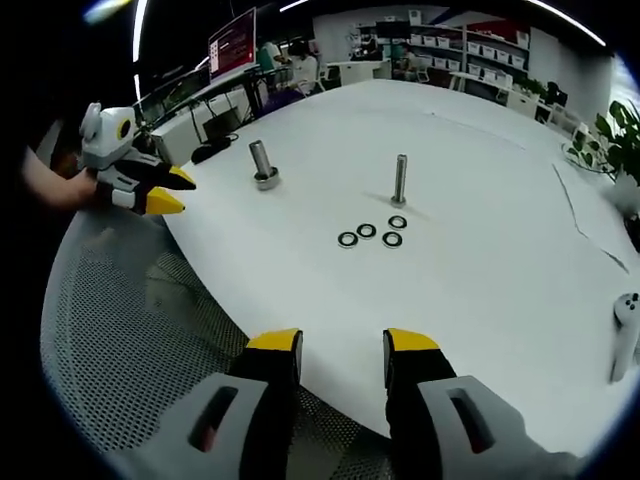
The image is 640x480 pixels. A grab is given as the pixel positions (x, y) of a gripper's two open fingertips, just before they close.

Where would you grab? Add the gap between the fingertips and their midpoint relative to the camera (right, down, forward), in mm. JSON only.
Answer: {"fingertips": [[373, 179], [427, 184]], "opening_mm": 57, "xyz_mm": [70, -59, 205]}

